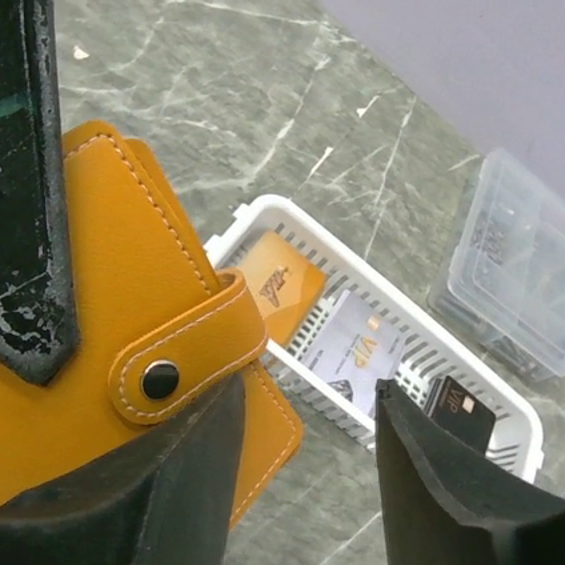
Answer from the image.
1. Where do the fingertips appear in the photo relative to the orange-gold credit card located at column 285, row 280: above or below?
below
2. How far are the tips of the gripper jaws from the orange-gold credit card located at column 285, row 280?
approx 10.0 inches
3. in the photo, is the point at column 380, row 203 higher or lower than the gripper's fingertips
higher
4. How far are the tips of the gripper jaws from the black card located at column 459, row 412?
approx 12.0 inches
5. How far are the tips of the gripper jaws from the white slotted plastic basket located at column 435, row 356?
approx 11.7 inches
